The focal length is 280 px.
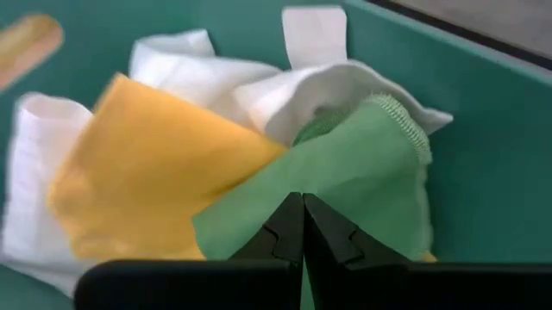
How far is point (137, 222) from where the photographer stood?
0.380ft

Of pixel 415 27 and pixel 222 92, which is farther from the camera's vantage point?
pixel 222 92

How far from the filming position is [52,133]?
0.323ft

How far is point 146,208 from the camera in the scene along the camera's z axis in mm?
114

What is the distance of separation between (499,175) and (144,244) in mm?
161

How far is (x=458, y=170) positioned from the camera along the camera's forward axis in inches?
5.47

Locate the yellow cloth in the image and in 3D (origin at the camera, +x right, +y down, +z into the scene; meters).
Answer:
(147, 180), at (-0.050, 0.009, 0.108)

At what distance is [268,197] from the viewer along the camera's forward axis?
0.365 ft

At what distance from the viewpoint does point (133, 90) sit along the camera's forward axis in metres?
0.10

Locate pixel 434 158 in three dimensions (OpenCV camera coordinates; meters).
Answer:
(0.082, 0.001, 0.144)

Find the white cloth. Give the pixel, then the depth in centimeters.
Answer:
(258,86), 12.9 centimeters

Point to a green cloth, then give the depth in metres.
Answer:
[346, 186], 0.111 metres

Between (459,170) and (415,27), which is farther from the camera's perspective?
(459,170)

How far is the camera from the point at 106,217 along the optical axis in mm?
111

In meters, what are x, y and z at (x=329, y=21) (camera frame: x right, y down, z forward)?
(0.023, -0.061, 0.125)

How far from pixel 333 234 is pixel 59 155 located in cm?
10.1

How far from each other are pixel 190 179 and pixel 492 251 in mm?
149

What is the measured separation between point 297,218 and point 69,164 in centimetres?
8.3

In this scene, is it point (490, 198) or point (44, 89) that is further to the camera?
point (44, 89)

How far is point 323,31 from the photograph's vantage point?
128 millimetres
